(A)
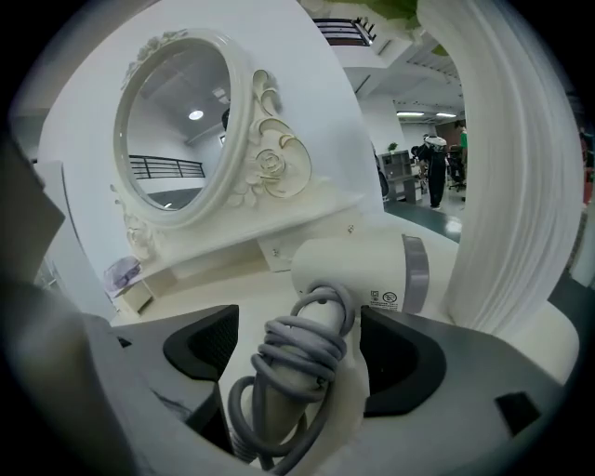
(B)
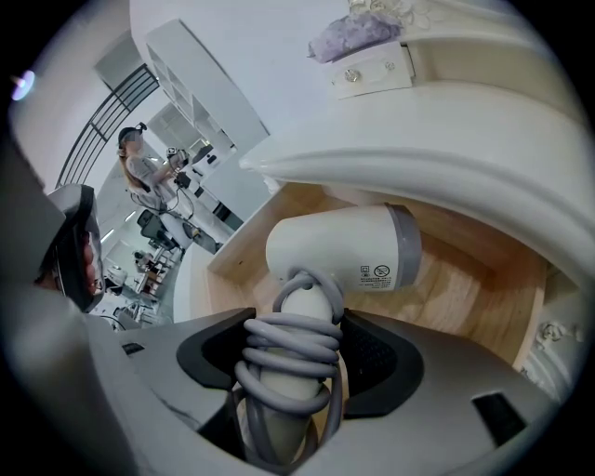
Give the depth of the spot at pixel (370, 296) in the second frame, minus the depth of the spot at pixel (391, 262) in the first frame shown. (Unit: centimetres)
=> 6.7 centimeters
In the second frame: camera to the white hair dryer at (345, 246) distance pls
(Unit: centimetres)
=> 10.0 centimeters
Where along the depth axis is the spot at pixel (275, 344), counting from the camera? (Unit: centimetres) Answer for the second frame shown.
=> 7.1 centimeters
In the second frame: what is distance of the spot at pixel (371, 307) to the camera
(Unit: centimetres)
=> 13.3 centimeters
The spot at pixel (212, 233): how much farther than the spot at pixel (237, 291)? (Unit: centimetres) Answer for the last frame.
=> 104.4 centimeters
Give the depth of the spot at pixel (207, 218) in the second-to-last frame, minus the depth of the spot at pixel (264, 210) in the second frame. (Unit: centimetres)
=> 8.9 centimeters
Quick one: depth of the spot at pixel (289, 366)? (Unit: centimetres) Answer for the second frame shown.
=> 5.9 centimeters
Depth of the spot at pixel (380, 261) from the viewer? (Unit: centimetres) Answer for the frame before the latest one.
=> 7.6 centimeters
